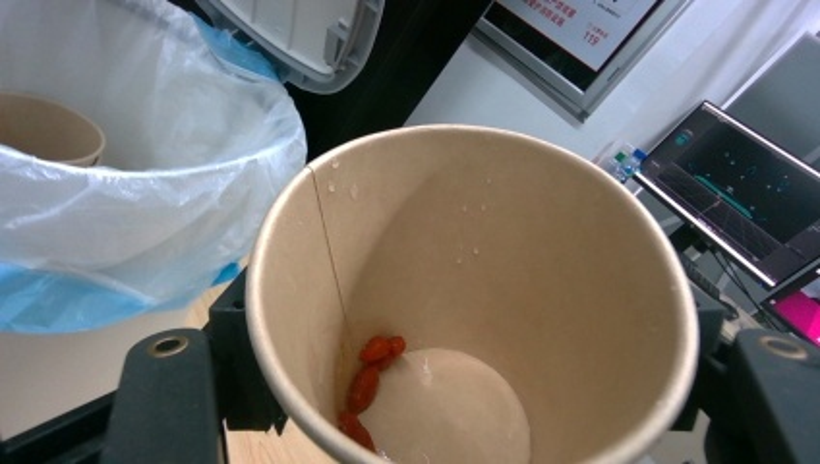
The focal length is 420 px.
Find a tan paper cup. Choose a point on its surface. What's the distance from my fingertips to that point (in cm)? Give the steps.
Where the fingertips would meet: pixel (442, 256), depth ~ 11.2 cm
Tan paper cup: pixel (453, 238), depth ~ 11.9 cm
Forward = object depth - fingertip depth = 11.9 - 11.2 = 0.7 cm
Right of the fingertips ~ 0.4 cm
Down from the fingertips ~ -0.5 cm
Straight-line distance = sqrt(forward**2 + right**2 + down**2) = sqrt(0.7**2 + 0.4**2 + (-0.5)**2) = 0.9 cm
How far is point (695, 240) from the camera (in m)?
1.566
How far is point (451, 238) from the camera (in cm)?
11.9
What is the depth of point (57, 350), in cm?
26.8
